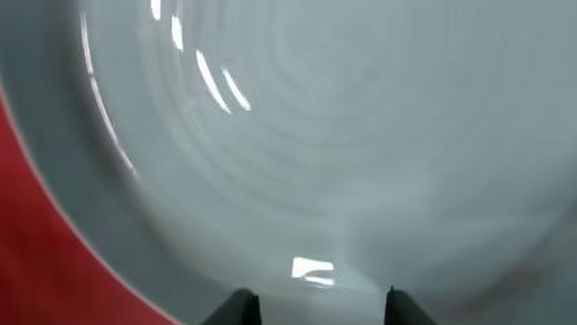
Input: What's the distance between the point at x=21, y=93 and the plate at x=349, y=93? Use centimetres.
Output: They're about 9.5 centimetres apart.
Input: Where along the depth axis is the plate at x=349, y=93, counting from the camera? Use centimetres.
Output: Maybe 11.2 centimetres.
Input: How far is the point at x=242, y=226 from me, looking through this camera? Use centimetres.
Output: 13.4 centimetres or so.
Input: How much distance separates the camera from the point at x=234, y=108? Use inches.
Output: I'd say 4.9 inches.
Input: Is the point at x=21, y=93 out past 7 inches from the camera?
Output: no
